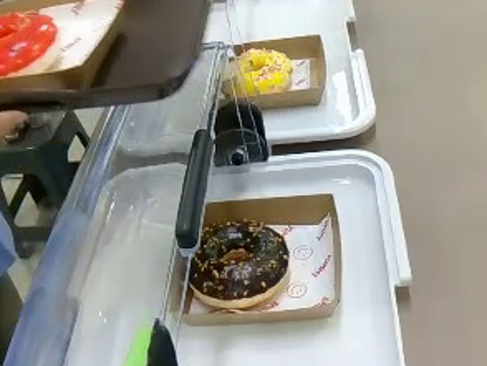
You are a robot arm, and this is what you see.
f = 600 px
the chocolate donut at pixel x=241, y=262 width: 83 mm.
